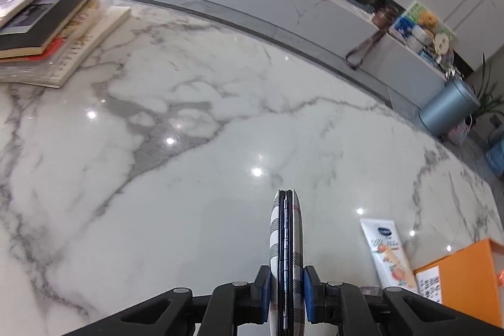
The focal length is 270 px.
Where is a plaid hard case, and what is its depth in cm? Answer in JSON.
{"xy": [286, 252], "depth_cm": 14.0}
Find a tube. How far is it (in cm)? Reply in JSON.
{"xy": [388, 252], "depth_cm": 28.0}
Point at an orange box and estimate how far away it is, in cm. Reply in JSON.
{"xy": [481, 277], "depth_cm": 20.5}
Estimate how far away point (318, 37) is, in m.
1.349
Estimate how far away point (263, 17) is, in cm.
125.9
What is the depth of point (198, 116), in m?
0.268
